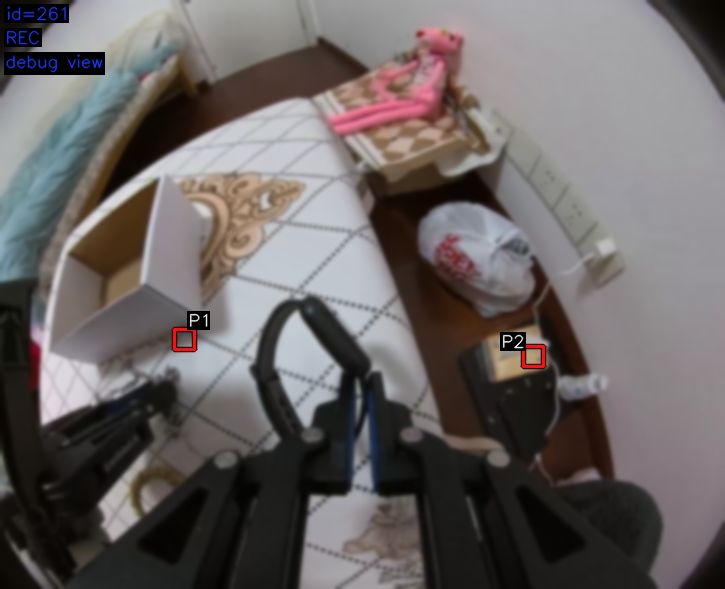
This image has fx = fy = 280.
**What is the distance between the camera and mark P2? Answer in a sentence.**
Mark P2 appears at a camera distance of 0.488 m.

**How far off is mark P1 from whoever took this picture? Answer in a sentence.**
The distance from the camera to mark P1 comes out to 0.199 m.

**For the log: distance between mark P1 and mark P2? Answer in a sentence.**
Mark P2 lies at a distance from mark P1 of about 0.582 m.

